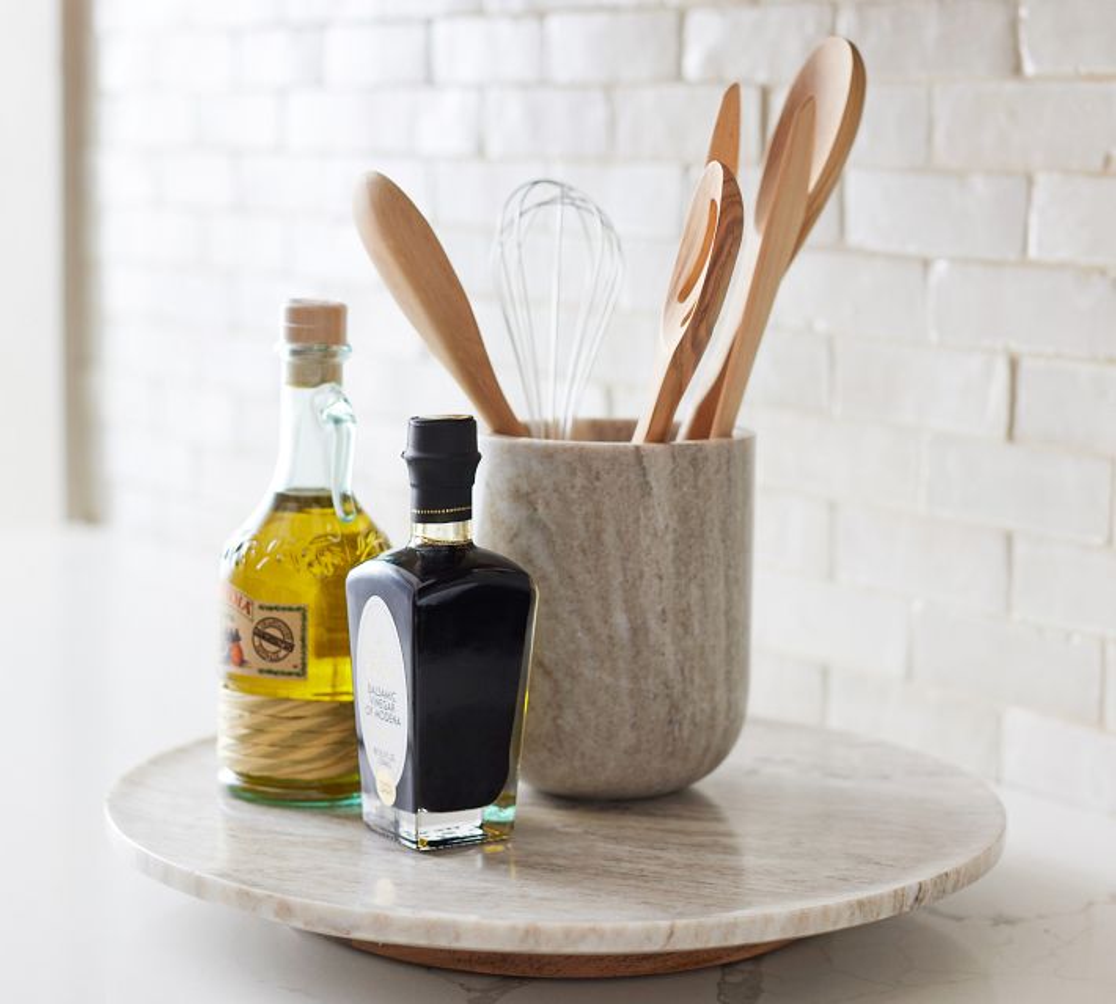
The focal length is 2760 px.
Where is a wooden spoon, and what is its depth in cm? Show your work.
Position in the image: (827, 165)
Edges: (698, 439), (849, 43)
Span in pixels = sqrt((849 - 698)^2 + (439 - 43)^2) = 424 px
True span ≈ 18.7 cm
Depth = focal length * true span / span in pixels = 2760 * 18.7 / 424 = 121.7 cm
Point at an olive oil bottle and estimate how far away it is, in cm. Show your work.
Position in the image: (294, 588)
Edges: (280, 800), (318, 300)
Span in pixels = sqrt((318 - 280)^2 + (800 - 300)^2) = 501 px
True span ≈ 22.2 cm
Depth = focal length * true span / span in pixels = 2760 * 22.2 / 501 = 122.3 cm
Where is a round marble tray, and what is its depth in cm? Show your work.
Position in the image: (590, 860)
Edges: (137, 866), (998, 847)
Span in pixels = sqrt((998 - 137)^2 + (866 - 847)^2) = 861 px
True span ≈ 35.9 cm
Depth = focal length * true span / span in pixels = 2760 * 35.9 / 861 = 115.1 cm
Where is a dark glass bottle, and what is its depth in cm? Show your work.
Position in the image: (440, 659)
Edges: (440, 417), (440, 847)
Span in pixels = 847 - 417 = 430 px
True span ≈ 18.0 cm
Depth = focal length * true span / span in pixels = 2760 * 18.0 / 430 = 115.5 cm
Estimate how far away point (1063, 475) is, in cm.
137.8
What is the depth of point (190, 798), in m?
1.232
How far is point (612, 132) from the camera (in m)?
1.617
